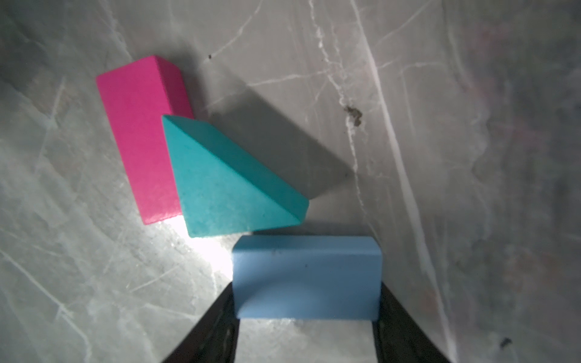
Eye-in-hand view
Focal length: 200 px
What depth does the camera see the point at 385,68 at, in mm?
I'd say 88 mm.

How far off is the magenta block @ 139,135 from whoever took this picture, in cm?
I'd estimate 8.2 cm.

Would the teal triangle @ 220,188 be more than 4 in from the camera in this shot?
No

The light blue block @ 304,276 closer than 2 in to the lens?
No

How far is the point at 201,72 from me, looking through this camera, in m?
Somewhere near 0.094 m.

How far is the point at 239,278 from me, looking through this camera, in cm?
The camera is 8.2 cm from the point at 239,278.

